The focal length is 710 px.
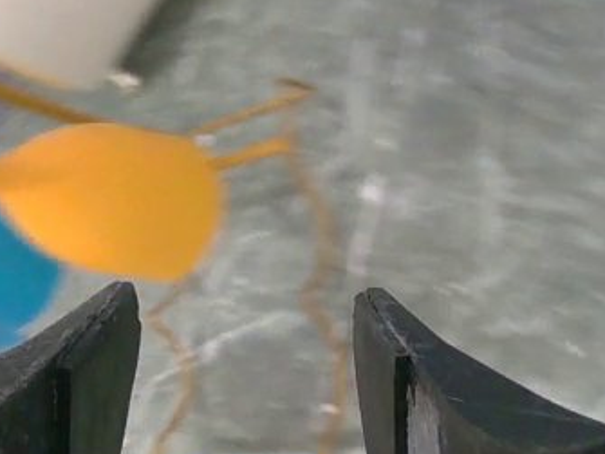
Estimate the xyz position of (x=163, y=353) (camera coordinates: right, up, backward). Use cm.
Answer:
(-12.2, -11.0, -61.8)

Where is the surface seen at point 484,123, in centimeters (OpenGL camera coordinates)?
(12.6, 7.1, -49.5)

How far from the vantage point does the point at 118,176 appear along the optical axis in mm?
339

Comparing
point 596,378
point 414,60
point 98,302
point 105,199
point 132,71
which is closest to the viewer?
point 98,302

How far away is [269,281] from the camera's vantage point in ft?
1.870

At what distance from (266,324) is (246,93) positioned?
0.657 feet

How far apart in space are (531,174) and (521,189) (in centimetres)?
1.2

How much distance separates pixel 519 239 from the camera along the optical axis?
18.51 inches

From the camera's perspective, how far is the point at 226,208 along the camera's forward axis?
60.5 cm

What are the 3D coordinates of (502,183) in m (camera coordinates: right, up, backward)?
(0.134, 0.029, -0.482)

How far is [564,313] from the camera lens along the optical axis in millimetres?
449

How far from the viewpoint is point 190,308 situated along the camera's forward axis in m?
0.610

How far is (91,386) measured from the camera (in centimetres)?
10.6

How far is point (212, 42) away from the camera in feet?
2.115

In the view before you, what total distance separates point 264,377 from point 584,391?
9.27 inches

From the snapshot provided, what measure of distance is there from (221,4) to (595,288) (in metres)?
0.406

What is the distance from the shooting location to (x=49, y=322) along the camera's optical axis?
707 millimetres

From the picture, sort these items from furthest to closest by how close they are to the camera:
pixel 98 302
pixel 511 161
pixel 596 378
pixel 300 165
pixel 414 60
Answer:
pixel 300 165, pixel 414 60, pixel 511 161, pixel 596 378, pixel 98 302

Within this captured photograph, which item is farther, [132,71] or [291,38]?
[132,71]

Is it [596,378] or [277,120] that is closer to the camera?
[596,378]

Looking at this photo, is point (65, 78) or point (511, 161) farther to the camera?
point (65, 78)

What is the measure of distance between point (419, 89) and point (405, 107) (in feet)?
0.055

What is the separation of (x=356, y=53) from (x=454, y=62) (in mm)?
83
